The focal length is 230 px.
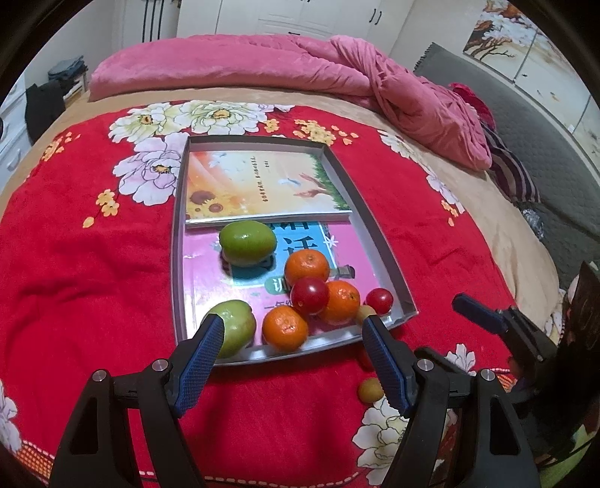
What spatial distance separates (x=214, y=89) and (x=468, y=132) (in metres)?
0.90

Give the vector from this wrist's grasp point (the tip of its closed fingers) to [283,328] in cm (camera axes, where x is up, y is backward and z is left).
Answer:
(-2.1, -4.4, 0.9)

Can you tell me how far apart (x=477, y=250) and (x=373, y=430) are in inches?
14.78

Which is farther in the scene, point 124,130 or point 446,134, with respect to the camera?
point 446,134

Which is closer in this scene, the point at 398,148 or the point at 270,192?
the point at 270,192

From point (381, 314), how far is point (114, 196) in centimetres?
34.0

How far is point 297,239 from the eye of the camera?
0.26 metres

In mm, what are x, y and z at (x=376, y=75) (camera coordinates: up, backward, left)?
(613, -570, -273)

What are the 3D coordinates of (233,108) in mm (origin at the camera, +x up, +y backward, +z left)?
(302, -389, 125)

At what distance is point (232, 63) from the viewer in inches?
18.27

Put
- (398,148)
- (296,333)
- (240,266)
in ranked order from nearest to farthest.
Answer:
(296,333) → (240,266) → (398,148)

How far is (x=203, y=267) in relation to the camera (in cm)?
21.4

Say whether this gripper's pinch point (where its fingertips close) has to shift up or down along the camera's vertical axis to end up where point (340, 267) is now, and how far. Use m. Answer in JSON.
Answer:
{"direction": "up", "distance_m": 0.023}

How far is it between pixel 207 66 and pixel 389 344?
720 millimetres

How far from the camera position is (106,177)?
0.743ft

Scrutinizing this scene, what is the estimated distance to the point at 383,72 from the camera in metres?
0.55

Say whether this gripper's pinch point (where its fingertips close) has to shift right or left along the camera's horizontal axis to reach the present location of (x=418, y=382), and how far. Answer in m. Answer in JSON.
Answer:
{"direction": "right", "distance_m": 0.045}

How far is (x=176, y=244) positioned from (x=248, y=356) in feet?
0.40

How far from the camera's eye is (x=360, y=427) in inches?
6.67

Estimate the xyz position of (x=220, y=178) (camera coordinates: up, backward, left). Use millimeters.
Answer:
(100, -275, 96)

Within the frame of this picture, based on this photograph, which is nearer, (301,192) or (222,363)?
(222,363)

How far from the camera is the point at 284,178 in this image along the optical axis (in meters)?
0.31

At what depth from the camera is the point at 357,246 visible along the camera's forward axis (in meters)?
0.28

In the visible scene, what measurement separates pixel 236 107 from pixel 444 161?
0.66 metres

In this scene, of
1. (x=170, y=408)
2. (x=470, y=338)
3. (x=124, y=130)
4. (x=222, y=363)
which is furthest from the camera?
(x=124, y=130)

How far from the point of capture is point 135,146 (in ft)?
0.88

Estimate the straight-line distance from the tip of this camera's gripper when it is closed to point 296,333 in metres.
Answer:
0.05
